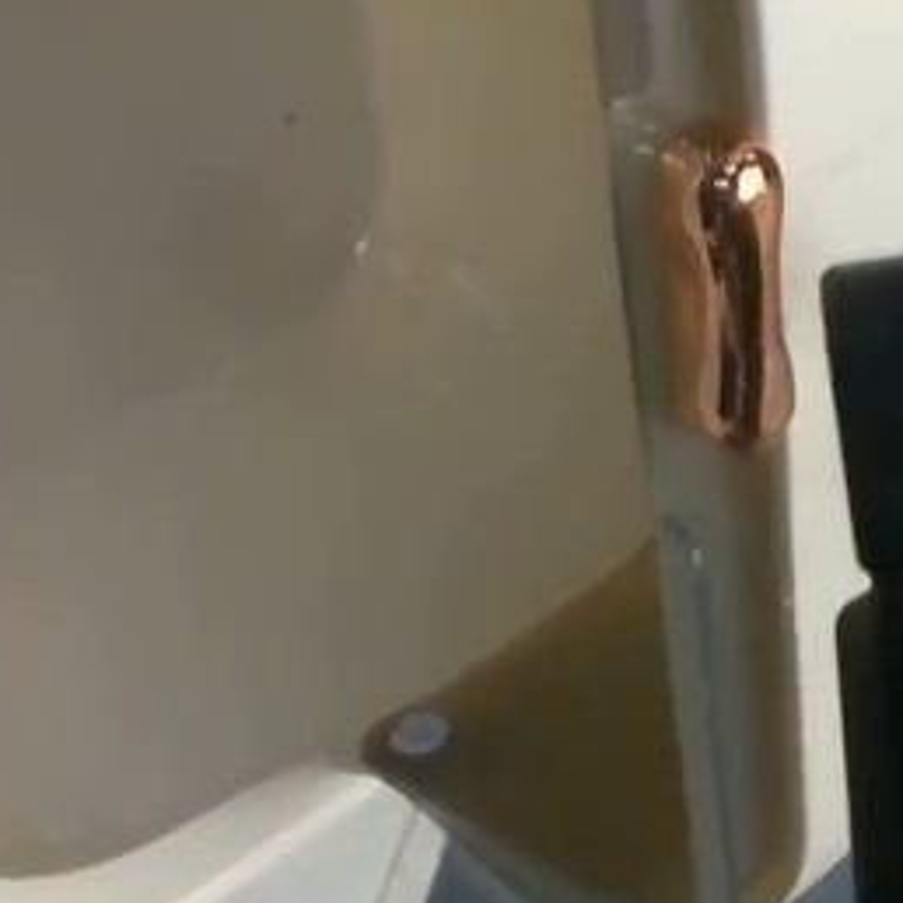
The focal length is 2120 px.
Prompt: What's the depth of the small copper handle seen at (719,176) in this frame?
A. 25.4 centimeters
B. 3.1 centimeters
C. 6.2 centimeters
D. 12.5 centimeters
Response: A

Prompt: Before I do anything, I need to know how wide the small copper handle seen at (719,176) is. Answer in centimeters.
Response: 1.3 centimeters

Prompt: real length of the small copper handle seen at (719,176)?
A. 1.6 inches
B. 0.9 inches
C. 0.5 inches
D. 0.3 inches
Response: A

